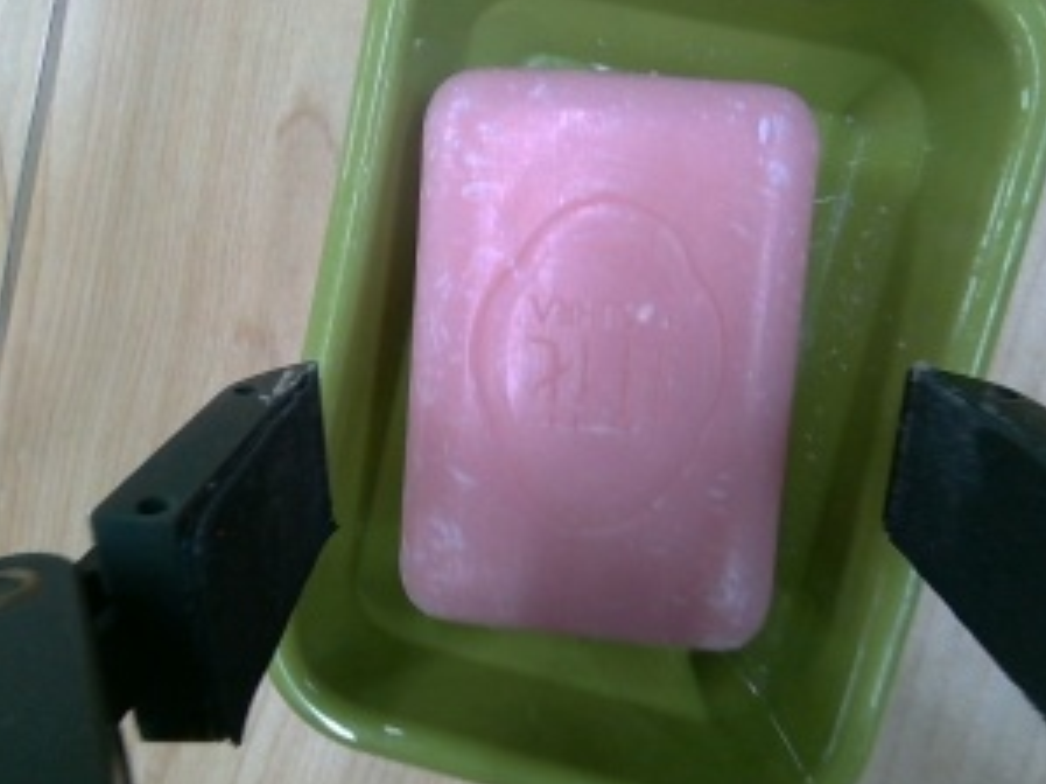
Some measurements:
To set a cup down right next to the green plastic dish at pixel (998, 152), which side of the image should it go on, right or left?
Options: right | left

right

If the image were rotated 180 degrees, which side would the green plastic dish at pixel (998, 152) be on, left or right?
Options: left | right

left

